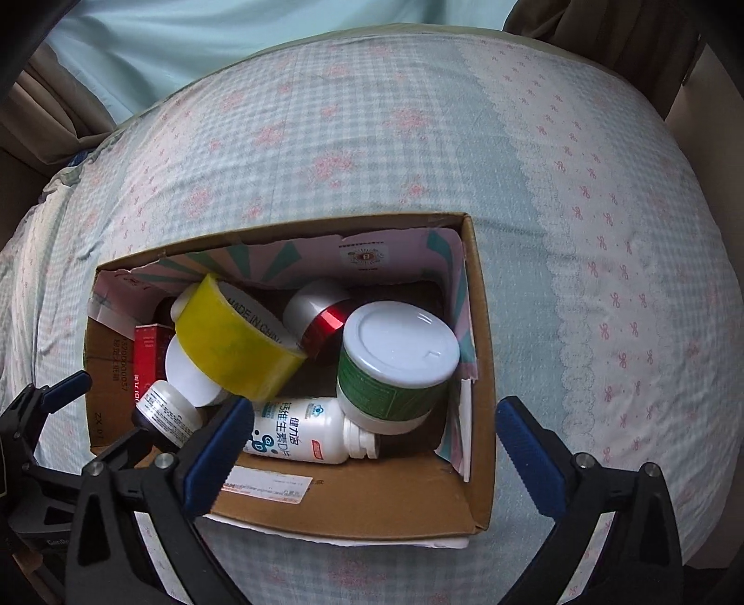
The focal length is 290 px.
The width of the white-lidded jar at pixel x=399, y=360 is 62 millimetres.
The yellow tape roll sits 149 millimetres from the camera.
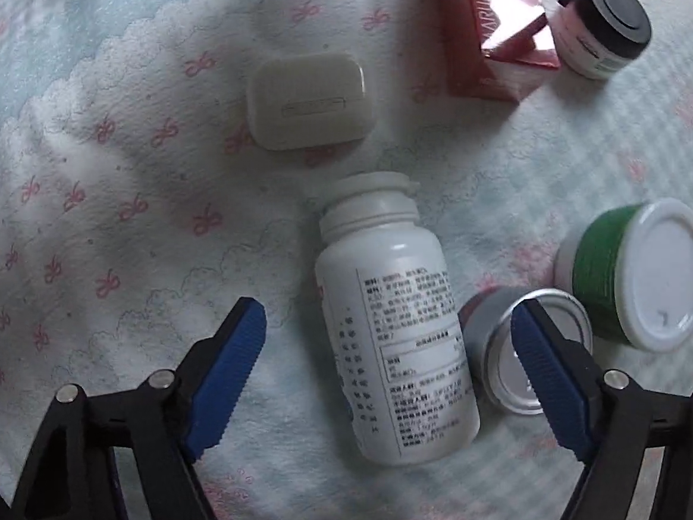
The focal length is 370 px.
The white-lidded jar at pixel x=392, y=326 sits 116 millimetres from the camera.
